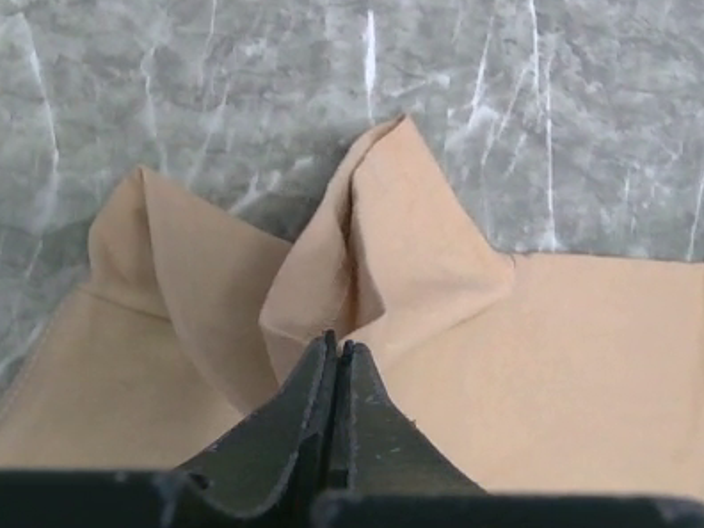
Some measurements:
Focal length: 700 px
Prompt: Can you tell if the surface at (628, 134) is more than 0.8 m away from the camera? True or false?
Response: False

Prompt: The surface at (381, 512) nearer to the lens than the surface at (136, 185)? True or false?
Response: True

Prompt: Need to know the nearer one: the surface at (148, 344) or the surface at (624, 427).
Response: surface at (148, 344)

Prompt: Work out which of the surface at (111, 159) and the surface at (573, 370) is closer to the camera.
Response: surface at (111, 159)

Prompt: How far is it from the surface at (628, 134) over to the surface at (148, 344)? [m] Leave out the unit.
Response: 0.281

